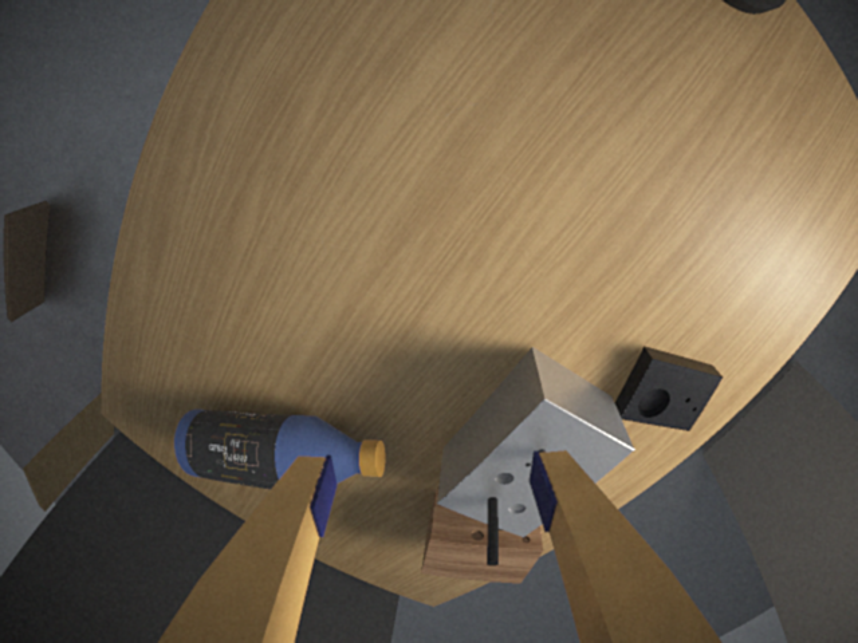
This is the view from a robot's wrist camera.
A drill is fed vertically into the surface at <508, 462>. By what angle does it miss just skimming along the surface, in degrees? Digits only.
90
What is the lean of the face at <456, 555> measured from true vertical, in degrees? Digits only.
90
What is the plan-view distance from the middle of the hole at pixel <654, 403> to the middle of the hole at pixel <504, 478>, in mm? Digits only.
125
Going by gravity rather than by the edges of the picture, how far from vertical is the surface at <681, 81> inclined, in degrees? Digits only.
90
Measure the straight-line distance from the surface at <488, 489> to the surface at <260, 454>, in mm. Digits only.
178
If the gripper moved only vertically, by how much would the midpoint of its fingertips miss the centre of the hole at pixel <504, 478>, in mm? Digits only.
139
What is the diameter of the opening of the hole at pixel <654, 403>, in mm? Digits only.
29
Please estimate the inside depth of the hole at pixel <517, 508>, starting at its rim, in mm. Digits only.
3
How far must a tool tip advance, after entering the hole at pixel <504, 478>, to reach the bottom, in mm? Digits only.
6
